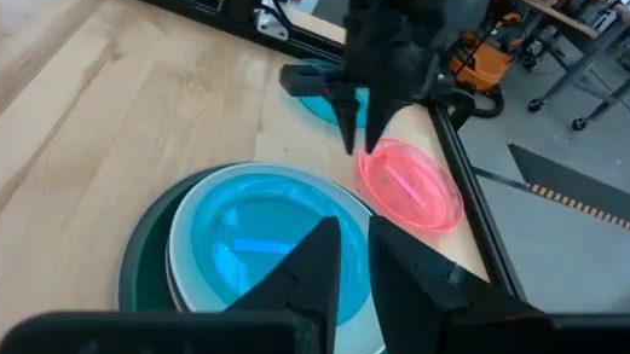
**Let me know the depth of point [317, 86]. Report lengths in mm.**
372 millimetres

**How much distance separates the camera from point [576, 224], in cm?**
252.6 centimetres

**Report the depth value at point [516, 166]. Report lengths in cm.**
274.0 centimetres

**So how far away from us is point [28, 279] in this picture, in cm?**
27.0 centimetres

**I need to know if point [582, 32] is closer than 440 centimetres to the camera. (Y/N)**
Y

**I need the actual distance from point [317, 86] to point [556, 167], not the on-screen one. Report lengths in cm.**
320.4 centimetres

